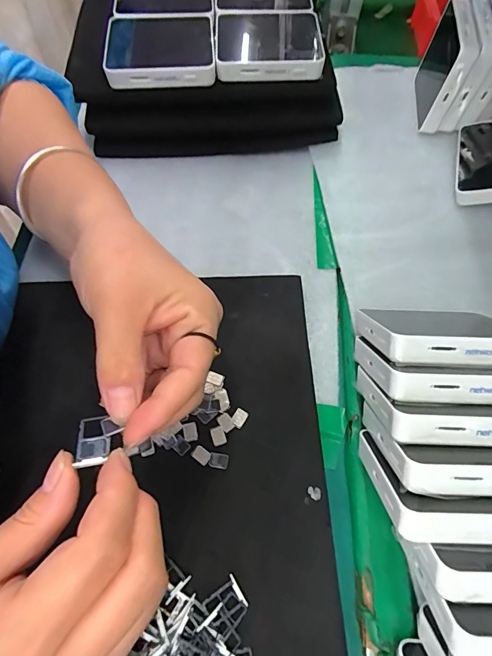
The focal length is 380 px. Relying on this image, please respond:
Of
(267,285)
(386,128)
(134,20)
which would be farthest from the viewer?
(386,128)

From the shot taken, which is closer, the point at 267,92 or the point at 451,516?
the point at 451,516

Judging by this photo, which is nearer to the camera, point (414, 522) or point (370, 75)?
point (414, 522)

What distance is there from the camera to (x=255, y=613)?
230mm

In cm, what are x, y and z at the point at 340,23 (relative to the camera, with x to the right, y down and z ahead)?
(11.8, -37.9, 47.6)

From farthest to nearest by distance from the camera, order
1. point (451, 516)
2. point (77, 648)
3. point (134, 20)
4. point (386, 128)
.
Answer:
point (386, 128) > point (134, 20) > point (451, 516) > point (77, 648)

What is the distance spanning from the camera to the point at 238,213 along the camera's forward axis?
0.37 m

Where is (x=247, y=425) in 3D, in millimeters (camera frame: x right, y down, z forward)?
(1, 70, 275)

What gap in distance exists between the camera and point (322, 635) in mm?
228

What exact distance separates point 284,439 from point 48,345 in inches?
8.13

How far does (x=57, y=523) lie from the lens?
156mm

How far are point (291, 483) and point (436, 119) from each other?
38.4 centimetres

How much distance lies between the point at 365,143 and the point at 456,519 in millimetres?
359

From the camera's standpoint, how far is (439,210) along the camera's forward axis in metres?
0.37

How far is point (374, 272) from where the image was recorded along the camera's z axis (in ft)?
1.09

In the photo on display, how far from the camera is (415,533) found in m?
0.18

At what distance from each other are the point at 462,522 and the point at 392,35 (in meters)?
0.64

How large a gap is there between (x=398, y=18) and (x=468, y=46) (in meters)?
0.28

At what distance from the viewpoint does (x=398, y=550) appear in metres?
0.24

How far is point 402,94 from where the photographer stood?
17.12 inches

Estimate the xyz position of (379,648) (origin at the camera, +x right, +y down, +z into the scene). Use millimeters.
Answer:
(77, 184, 220)

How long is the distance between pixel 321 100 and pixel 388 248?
0.518 feet

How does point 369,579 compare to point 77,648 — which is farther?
point 369,579
